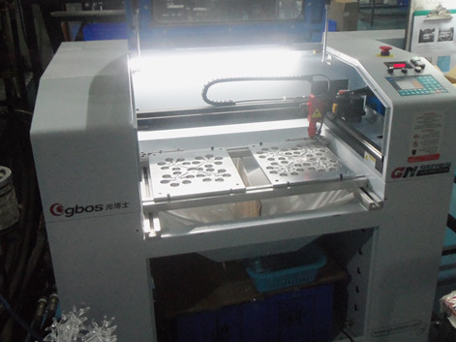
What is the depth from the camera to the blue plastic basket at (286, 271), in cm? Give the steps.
Edge pixels: (250, 279), (327, 258)
Actual span across the line of sight ~ 28.2 cm
Span in the image = sqrt((327 - 250)**2 + (279 - 258)**2) = 80 px
Focal length ~ 470 px
Distance = focal length * actual span / span in the image = 470 * 28.2 / 80 = 165.7 cm
